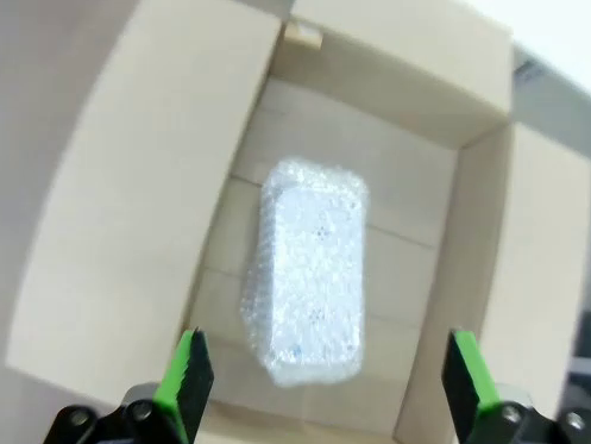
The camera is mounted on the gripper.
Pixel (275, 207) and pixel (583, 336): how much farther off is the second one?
1377 millimetres.

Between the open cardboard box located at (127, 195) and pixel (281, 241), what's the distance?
118 millimetres.

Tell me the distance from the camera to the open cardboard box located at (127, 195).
296 millimetres.

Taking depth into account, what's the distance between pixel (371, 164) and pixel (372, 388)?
242 millimetres.

